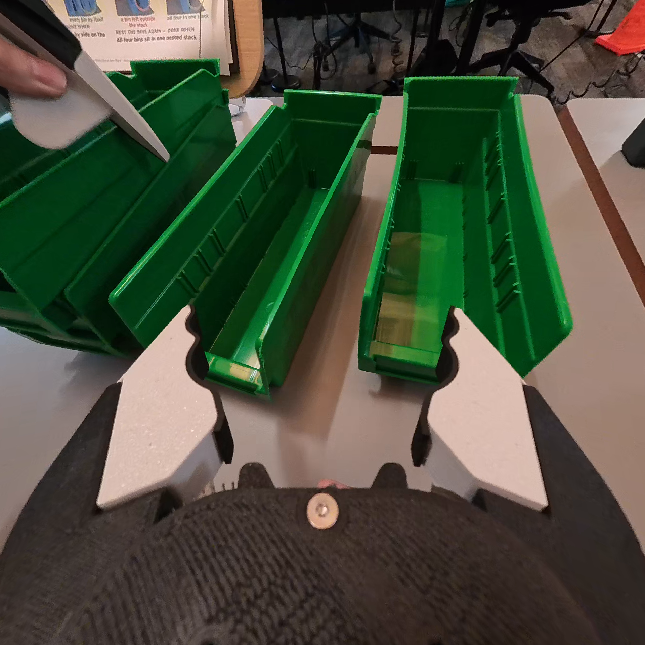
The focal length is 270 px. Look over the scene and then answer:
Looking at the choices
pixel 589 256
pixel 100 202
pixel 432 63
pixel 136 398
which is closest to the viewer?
pixel 136 398

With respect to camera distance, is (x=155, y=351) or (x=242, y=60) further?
(x=242, y=60)

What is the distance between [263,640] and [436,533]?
0.030 m

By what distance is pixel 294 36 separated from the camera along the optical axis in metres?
2.556

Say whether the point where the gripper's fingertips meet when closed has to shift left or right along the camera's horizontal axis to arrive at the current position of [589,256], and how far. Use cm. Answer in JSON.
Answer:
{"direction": "right", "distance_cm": 27.2}

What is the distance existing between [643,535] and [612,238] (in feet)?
0.908

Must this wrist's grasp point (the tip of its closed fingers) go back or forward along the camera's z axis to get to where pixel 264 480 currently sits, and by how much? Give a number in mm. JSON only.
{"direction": "back", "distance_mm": 95}

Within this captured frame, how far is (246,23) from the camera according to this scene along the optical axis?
0.293 metres

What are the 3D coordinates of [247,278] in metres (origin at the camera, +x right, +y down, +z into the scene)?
(-0.079, -0.046, 0.287)

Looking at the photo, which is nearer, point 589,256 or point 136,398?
point 136,398

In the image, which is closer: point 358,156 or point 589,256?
point 358,156

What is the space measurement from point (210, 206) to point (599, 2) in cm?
433.0

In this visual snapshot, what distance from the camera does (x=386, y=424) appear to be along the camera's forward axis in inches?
8.36

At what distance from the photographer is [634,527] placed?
0.564 feet

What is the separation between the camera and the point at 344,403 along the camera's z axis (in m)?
0.222

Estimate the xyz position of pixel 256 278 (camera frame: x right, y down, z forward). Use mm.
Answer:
(-71, -48, 292)

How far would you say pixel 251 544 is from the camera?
0.149 ft

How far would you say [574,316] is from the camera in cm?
24.4

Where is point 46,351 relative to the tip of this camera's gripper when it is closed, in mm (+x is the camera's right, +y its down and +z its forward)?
(-273, 43, 115)

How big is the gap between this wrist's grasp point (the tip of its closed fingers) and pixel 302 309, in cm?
6.4

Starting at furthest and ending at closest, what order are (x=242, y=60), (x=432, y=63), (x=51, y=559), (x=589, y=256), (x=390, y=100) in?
1. (x=432, y=63)
2. (x=390, y=100)
3. (x=242, y=60)
4. (x=589, y=256)
5. (x=51, y=559)

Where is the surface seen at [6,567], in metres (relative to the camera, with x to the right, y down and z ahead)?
(-0.053, 0.041, 0.046)

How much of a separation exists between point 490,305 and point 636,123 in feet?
1.518

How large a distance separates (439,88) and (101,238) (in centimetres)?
33.7

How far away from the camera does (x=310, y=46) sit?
2419mm

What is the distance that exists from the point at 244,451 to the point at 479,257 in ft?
0.847

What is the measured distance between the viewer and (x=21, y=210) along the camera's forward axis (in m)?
0.142
